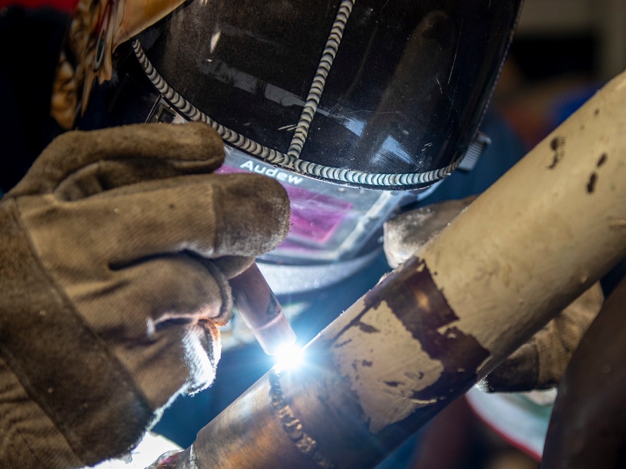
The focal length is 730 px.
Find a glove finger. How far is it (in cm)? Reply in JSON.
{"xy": [189, 218], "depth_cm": 32.3}
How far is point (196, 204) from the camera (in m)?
0.325
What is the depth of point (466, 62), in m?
0.432
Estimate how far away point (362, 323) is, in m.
0.321
